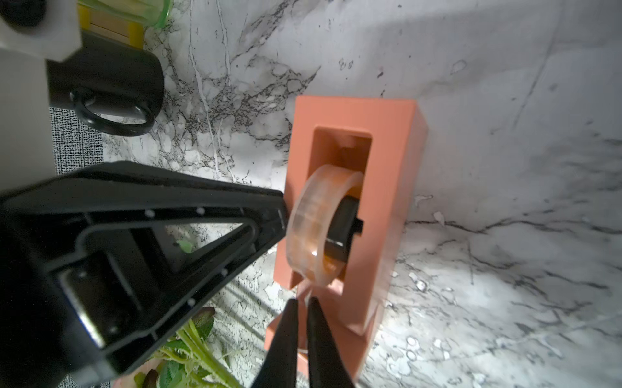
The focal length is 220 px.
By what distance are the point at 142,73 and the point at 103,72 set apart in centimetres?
3.8

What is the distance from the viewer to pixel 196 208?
0.284 feet

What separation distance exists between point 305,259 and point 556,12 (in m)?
0.135

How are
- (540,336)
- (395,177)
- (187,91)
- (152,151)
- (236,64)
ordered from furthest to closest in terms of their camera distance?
(152,151) → (187,91) → (236,64) → (540,336) → (395,177)

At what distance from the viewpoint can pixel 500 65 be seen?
9.6 centimetres

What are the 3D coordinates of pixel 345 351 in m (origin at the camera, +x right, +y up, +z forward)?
(0.018, -0.067, 0.095)

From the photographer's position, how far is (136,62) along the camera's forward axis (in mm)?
258

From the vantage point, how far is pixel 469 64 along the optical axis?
0.335 ft

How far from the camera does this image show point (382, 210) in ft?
0.242

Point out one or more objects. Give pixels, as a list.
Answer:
- clear tape [313, 224]

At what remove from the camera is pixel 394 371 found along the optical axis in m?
0.132

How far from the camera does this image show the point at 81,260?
0.240 ft

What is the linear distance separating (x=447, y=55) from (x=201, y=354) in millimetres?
256

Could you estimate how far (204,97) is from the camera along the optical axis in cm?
23.0

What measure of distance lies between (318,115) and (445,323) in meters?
0.120

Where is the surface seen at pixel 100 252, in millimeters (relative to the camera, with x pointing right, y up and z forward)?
(-72, -21, 78)

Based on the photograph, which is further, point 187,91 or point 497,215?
point 187,91

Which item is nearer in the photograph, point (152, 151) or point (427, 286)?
point (427, 286)
